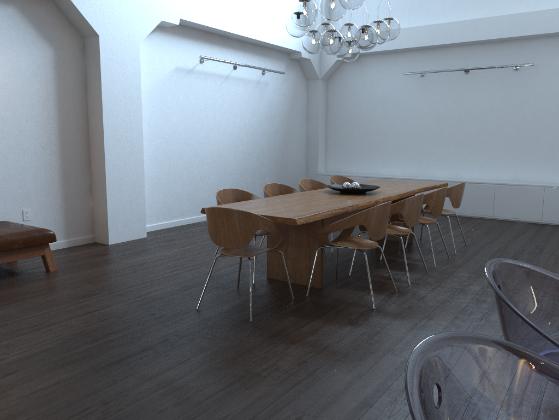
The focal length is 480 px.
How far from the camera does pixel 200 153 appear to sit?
25.4ft

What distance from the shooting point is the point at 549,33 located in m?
7.61

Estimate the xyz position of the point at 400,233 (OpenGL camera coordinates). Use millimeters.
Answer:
(1171, -224, -4666)

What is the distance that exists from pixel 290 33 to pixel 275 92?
14.9ft

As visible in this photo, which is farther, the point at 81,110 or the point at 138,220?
the point at 138,220

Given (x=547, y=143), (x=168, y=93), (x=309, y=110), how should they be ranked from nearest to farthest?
1. (x=168, y=93)
2. (x=547, y=143)
3. (x=309, y=110)

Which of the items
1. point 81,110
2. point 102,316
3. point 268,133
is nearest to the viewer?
point 102,316

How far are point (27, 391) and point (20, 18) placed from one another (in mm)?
4351

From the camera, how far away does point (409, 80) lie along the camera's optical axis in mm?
9220

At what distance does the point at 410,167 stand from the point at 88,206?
5.99 meters

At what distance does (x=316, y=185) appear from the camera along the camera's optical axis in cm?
634

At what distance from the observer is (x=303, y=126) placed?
10.2m

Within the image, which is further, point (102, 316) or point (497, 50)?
point (497, 50)

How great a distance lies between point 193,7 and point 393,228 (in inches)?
173

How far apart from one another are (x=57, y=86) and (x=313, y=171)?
18.8ft

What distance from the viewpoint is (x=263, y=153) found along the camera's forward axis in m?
9.13

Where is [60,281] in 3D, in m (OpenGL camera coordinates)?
(-2.06, -0.68, -4.55)

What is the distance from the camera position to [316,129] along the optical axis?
33.4ft

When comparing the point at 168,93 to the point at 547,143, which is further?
the point at 547,143

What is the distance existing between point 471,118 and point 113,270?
6.72 metres

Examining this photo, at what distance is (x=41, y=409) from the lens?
2.41 metres

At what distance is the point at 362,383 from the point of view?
269cm

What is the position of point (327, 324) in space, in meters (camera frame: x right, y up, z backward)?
(0.35, -0.83, -3.55)
